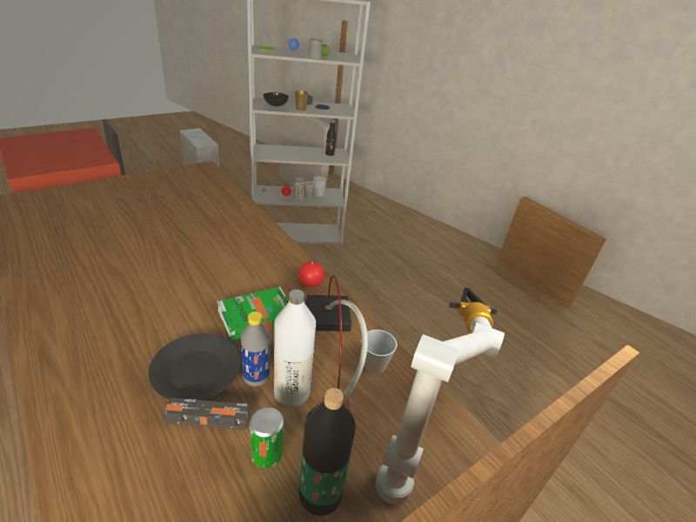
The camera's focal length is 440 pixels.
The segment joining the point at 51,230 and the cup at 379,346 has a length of 1192mm.
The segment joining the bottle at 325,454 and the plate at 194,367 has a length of 512mm.
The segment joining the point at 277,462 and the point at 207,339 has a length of 393mm.
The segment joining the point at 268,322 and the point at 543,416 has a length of 792mm.
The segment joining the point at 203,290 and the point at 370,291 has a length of 1562mm.
